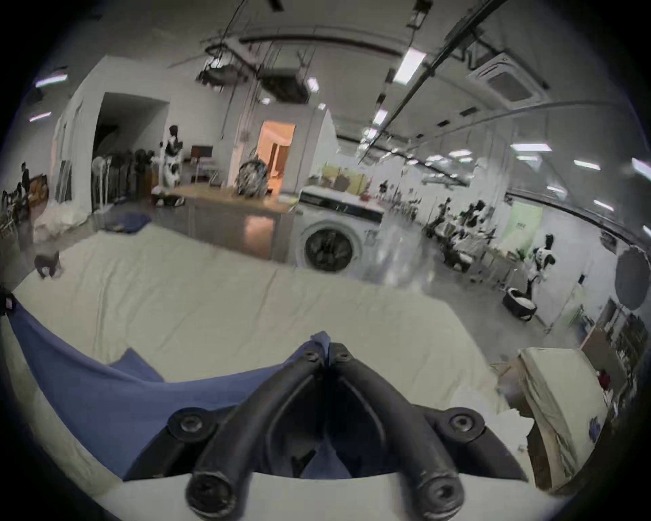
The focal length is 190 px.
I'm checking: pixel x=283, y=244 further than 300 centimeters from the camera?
nope
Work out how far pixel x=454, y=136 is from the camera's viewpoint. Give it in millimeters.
5311 millimeters
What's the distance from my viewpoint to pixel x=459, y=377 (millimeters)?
437 millimeters
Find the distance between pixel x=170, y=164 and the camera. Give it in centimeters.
250.2 centimeters
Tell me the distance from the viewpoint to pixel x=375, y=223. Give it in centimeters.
124.4 centimeters
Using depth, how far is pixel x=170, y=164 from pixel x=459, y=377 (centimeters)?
443.1 centimeters
